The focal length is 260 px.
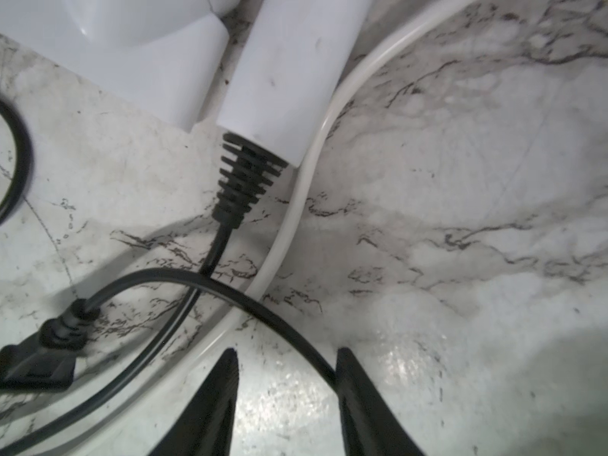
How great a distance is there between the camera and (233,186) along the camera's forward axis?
8.7cm

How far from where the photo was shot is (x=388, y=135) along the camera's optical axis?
102 millimetres

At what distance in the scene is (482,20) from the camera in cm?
9.8

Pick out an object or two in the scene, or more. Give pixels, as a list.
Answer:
- black cord (210, 282)

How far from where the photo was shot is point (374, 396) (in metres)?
0.07

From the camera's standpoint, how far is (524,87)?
0.323 ft

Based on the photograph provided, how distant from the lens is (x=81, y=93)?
0.371ft

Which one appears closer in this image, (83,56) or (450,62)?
(83,56)

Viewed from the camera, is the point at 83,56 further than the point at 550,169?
No

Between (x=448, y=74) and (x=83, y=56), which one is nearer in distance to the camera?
(x=83, y=56)

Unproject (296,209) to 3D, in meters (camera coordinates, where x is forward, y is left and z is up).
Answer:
(0.100, 0.003, 0.007)

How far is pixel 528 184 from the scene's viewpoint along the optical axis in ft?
0.33

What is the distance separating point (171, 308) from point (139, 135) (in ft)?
0.25

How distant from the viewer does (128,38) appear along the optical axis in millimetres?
73

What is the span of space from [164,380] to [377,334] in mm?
98

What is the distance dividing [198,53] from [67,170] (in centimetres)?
9.0

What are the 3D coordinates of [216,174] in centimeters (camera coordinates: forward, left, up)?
(10.9, 3.9, 2.2)

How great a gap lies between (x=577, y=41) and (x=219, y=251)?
0.15 meters
